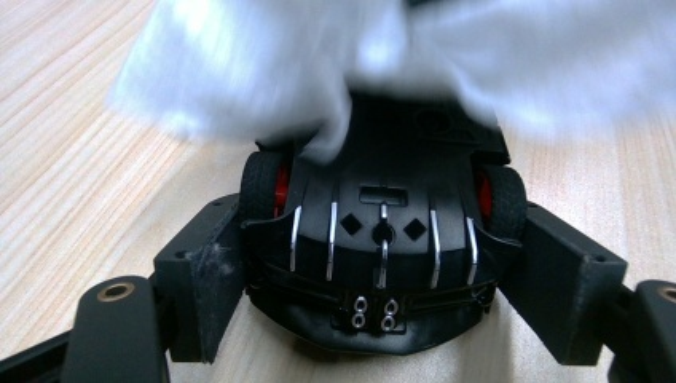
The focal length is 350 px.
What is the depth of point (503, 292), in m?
0.091
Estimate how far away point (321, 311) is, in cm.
7.9
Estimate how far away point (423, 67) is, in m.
0.068
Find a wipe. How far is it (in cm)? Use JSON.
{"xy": [243, 71], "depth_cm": 7.3}
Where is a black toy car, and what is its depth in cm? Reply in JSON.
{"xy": [383, 244], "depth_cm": 7.0}
